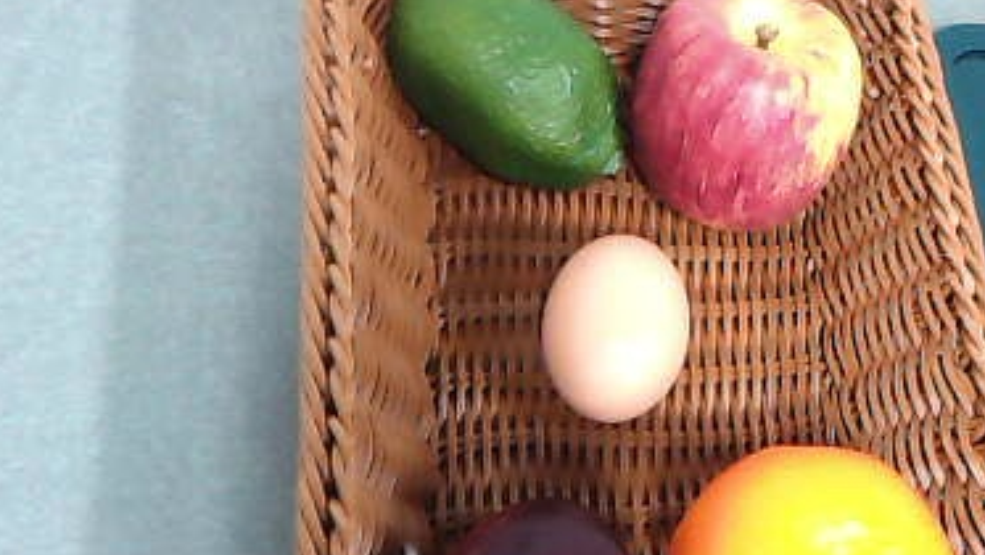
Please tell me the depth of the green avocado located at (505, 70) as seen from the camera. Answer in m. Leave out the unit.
0.358
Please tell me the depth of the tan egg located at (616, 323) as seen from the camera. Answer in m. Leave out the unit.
0.343
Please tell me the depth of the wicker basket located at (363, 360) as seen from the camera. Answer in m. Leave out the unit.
0.316
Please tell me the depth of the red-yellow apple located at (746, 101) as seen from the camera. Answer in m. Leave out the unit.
0.350
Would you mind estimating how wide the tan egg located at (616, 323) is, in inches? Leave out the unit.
1.7
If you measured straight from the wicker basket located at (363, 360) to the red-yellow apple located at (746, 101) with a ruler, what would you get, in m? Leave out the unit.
0.132
